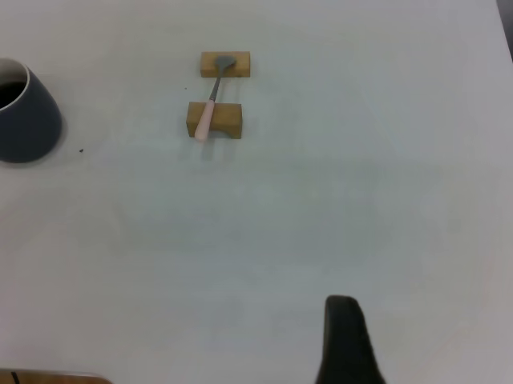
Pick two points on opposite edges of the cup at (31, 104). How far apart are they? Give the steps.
Real span ~ 10.0 cm
Edges: (31, 70), (31, 161)
Span in the image = 161 - 70 = 91 px
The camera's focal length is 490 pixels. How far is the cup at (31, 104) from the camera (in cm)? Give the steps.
Distance = focal length * real span / span in the image = 490 * 10.0 / 91 = 53.8 cm
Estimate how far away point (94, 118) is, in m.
0.576
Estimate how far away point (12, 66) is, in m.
0.521
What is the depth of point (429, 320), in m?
0.462
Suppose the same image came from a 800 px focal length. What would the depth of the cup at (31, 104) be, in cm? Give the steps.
Distance = focal length * real span / span in the image = 800 * 10.0 / 91 = 87.9 cm
